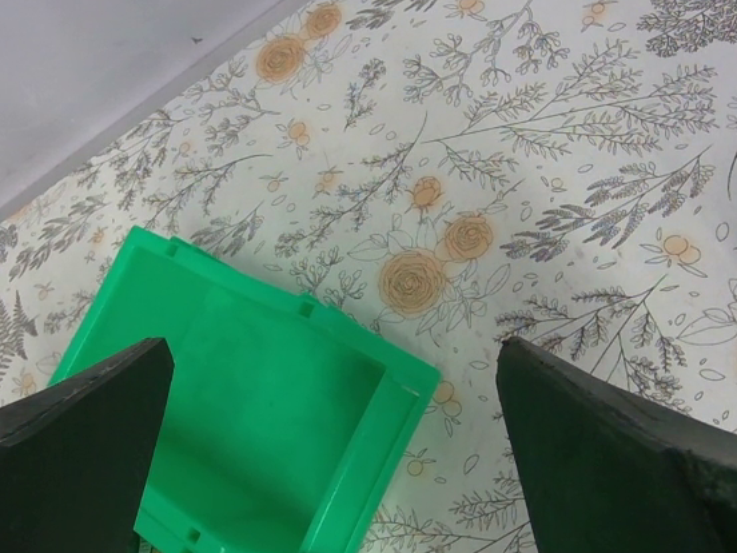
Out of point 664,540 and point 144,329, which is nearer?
point 664,540

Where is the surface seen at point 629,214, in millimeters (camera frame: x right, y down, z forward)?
(135, -32, 308)

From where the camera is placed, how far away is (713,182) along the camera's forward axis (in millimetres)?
299

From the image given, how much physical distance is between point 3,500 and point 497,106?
1.089ft

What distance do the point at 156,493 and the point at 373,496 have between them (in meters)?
0.10

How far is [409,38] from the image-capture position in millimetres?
386

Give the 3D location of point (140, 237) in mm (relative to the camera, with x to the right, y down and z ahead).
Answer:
(-126, -22, 311)

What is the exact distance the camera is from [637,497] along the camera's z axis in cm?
8.2

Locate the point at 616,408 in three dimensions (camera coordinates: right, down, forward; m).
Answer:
(0.040, 0.022, 0.097)

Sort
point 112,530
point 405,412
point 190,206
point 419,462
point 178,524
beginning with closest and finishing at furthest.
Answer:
point 112,530
point 178,524
point 405,412
point 419,462
point 190,206

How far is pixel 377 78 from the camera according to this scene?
38.6 cm

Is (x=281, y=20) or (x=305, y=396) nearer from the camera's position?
(x=305, y=396)

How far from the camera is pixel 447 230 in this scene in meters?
0.34

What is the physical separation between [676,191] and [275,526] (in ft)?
0.88

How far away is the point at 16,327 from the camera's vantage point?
0.43m

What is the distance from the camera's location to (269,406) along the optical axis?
1.119 ft

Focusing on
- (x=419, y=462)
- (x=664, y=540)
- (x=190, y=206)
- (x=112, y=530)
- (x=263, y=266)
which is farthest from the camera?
(x=190, y=206)

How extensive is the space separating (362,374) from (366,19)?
0.25 meters

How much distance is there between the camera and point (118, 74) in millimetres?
440

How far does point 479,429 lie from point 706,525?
24.1cm

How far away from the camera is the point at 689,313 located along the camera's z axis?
11.27 inches

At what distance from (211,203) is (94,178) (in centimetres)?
12.2

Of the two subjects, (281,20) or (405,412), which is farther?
(281,20)
